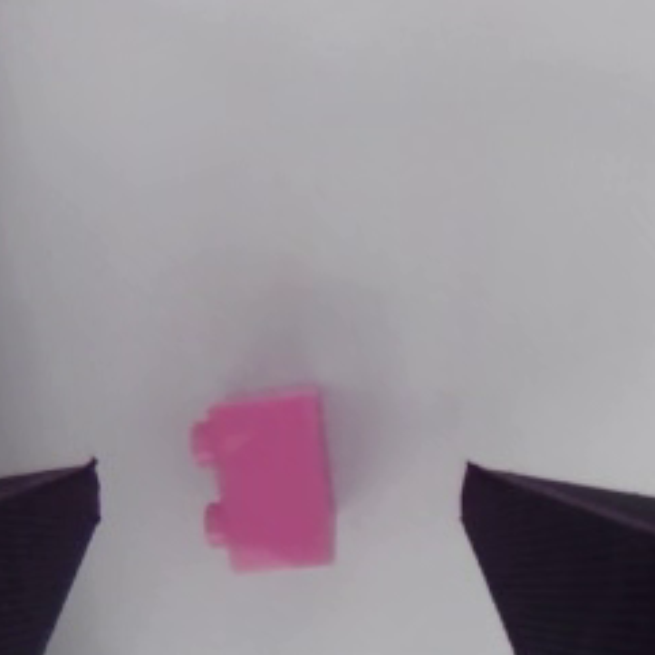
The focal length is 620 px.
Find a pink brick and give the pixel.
column 267, row 476
